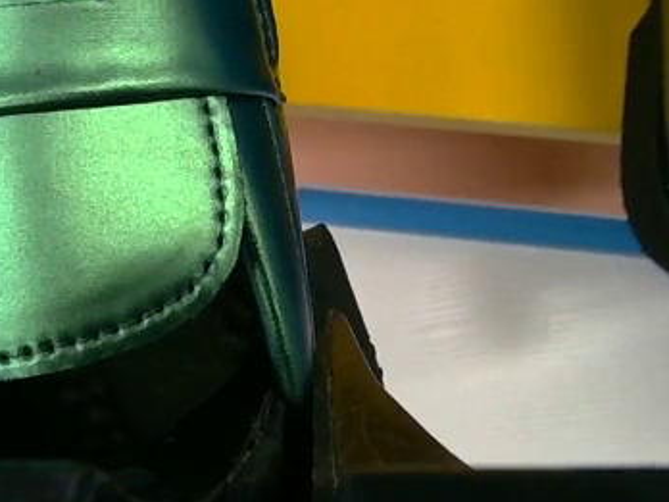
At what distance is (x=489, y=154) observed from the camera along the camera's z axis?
0.381 meters

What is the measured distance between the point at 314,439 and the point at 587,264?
18.10 inches

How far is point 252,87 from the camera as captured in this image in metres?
0.101

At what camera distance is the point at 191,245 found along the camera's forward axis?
0.317 ft

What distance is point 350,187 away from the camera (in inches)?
15.41

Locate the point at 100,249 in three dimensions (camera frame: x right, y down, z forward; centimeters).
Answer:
(-2.9, 0.0, 9.4)

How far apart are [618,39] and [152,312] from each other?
213mm

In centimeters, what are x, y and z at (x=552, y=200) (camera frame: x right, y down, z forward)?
(11.0, -2.5, 38.3)

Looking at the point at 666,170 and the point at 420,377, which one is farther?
the point at 420,377

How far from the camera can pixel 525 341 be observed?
50.9cm

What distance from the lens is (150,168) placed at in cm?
9.5

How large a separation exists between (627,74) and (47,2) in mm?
190

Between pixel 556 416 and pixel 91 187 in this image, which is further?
pixel 556 416

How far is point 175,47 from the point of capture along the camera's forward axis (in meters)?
0.094

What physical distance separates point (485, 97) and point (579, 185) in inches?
5.75

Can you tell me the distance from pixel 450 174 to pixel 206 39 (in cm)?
30.0

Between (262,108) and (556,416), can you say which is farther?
(556,416)

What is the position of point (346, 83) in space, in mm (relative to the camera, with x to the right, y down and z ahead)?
(4, -57, 258)

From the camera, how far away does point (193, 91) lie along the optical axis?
0.095 meters

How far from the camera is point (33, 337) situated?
3.62 inches

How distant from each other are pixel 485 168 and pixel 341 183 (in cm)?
7.3

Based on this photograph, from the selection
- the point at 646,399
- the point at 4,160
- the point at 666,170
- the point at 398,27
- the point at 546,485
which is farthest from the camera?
the point at 646,399

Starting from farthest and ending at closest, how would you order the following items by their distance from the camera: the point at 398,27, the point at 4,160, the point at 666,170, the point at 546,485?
the point at 398,27 → the point at 666,170 → the point at 4,160 → the point at 546,485
